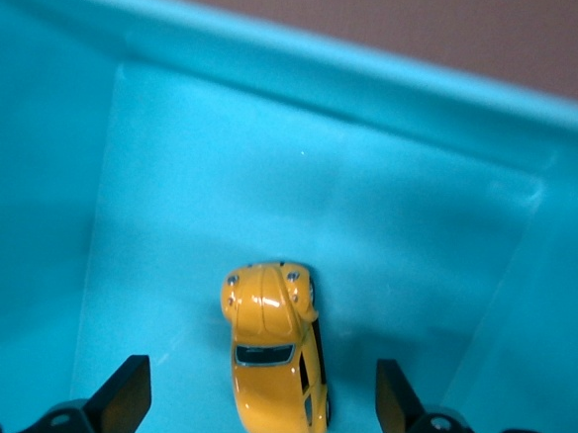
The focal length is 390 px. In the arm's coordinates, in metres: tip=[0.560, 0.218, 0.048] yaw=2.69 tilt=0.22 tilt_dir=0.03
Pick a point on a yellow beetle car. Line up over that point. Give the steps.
Yellow beetle car: pixel (274, 366)
Going straight down, the gripper lands at: (274, 358)
Gap right in the picture ≈ 0.000 m
Gap up in the picture ≈ -0.003 m
Picture right, in the arm's axes = (cos(yaw), sin(yaw)) = (cos(2.69), sin(2.69)) = (-0.900, 0.436)
Picture up, in the arm's axes = (-sin(yaw), cos(yaw)) = (-0.436, -0.900)
Move = gap right · picture right + gap up · picture up = 0.000 · (-0.900, 0.436) + (-0.003) · (-0.436, -0.900) = (0.001, 0.003) m
New position = tip + move = (0.560, 0.218) + (0.001, 0.003) = (0.561, 0.221) m
Distance to move = √(0.001² + 0.003²) = 0.003 m
Already lined up (within 0.02 m)? 0.003 < 0.02, so yes
